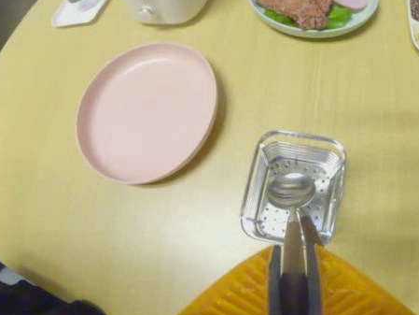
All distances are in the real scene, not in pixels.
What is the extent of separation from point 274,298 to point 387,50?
0.411 m

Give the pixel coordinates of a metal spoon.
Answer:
[292,191]

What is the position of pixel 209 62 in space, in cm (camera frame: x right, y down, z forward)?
(-0.5, -15.1, 41.6)

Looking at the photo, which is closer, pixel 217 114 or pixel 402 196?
pixel 402 196

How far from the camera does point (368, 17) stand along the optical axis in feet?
1.124

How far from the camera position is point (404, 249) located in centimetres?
27.8

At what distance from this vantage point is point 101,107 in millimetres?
427

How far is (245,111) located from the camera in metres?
0.378

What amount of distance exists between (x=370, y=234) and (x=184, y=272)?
217 mm

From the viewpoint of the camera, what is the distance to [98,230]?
0.379 metres

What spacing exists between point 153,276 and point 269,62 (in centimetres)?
35.2

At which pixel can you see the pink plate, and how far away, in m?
(147, 111), 0.409 m

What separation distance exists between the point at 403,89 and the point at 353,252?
0.249 metres

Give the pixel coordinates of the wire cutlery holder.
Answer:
[266, 156]

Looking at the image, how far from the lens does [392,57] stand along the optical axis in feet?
1.132

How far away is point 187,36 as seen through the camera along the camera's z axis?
443 mm

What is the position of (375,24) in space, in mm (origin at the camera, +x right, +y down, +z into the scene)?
(238, -230, 367)

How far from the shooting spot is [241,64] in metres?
0.403

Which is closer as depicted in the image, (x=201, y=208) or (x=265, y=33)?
(x=201, y=208)

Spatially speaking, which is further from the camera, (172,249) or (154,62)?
(154,62)
